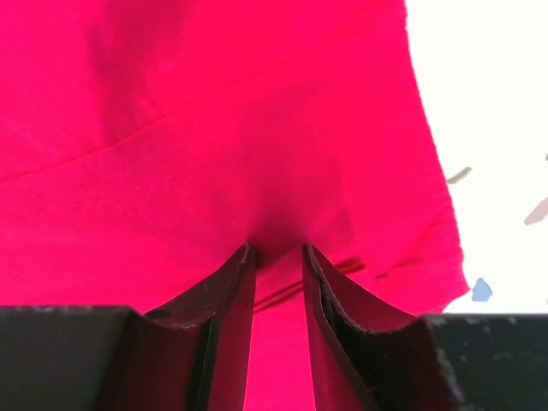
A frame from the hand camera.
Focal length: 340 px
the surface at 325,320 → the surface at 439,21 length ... 11 centimetres
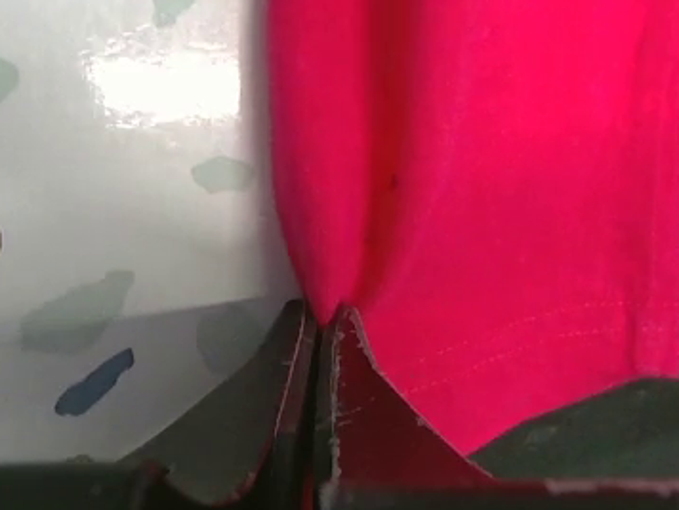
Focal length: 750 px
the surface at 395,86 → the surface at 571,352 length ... 9 centimetres
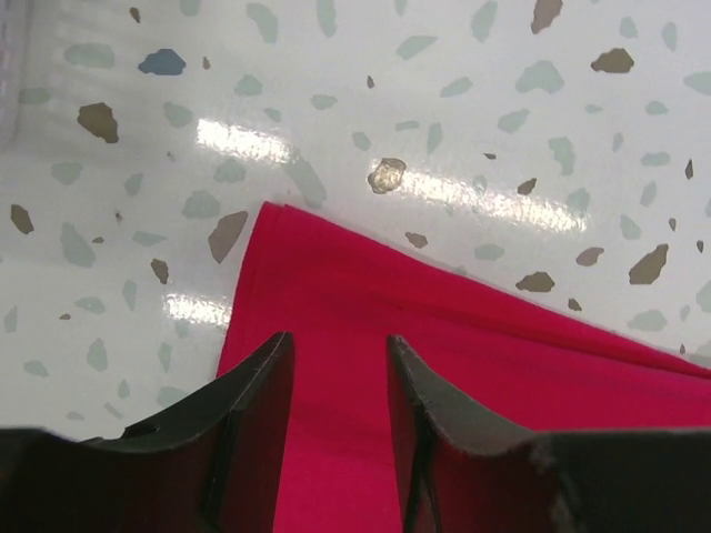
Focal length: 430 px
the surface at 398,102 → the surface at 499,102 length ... 5 centimetres
